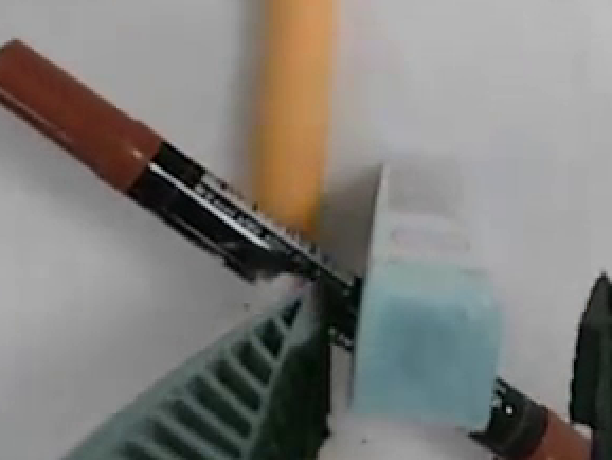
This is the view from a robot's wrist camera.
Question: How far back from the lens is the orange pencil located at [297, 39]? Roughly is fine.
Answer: About 156 mm.

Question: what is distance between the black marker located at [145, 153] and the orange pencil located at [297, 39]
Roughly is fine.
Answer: Looks like 31 mm.

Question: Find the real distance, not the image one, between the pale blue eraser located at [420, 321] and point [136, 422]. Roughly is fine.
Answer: Estimated: 34 mm.

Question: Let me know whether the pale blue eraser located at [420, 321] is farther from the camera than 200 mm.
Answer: No.

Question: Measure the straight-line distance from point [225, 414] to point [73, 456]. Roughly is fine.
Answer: It's about 17 mm.

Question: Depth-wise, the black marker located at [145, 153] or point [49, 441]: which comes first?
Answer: The black marker located at [145, 153] is the nearer one.

